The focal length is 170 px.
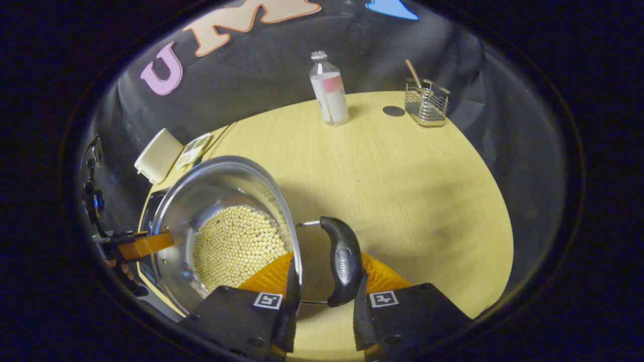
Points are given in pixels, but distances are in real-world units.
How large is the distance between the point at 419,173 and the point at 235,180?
0.280 metres

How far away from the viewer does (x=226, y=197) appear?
0.218 metres

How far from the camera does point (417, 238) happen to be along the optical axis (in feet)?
0.591

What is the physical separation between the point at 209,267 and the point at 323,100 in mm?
399

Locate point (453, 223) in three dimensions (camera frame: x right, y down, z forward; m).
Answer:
(0.192, 0.064, 0.174)

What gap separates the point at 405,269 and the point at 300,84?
1.777 ft

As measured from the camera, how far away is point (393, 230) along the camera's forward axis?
0.642 feet

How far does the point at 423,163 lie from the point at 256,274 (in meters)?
0.291

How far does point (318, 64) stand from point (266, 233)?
1.087ft

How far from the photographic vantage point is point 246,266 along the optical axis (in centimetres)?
17.2

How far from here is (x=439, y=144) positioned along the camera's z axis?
10.03 inches

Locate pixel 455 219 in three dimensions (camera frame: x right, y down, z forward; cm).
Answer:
(19.8, 5.9, 17.5)

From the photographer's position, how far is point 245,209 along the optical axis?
216mm

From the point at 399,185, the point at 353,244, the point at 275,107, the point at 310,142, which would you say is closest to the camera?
the point at 353,244

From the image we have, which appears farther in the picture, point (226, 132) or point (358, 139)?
point (226, 132)

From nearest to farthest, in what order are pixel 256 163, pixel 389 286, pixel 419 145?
pixel 389 286, pixel 256 163, pixel 419 145

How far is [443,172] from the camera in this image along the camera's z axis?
222mm

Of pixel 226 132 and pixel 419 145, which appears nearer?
pixel 419 145

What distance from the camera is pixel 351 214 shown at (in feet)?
0.732

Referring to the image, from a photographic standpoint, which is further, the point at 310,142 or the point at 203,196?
the point at 310,142

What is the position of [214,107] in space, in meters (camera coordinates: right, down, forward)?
(-0.384, -0.311, 0.412)

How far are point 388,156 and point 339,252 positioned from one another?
0.732 ft

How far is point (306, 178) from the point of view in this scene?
0.276 metres
